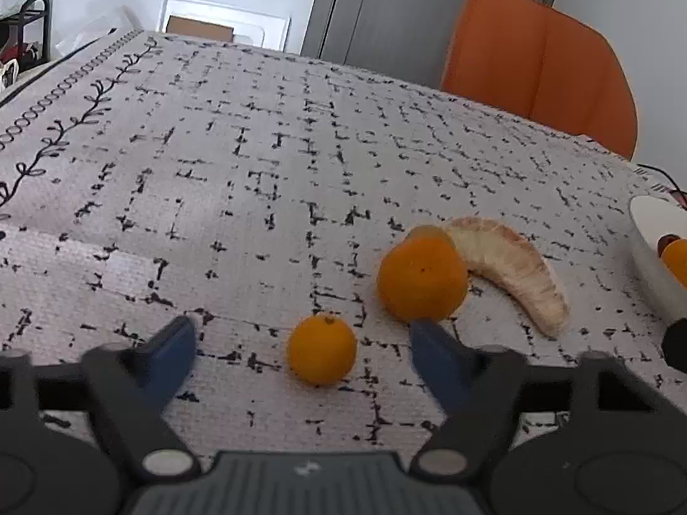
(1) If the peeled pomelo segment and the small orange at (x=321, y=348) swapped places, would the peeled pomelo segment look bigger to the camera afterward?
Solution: Yes.
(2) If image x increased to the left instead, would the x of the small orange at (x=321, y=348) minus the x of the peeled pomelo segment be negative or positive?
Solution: Positive.
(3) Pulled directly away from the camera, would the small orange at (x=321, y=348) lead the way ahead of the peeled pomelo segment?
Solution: No.
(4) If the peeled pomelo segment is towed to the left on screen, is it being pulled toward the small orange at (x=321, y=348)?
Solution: Yes.
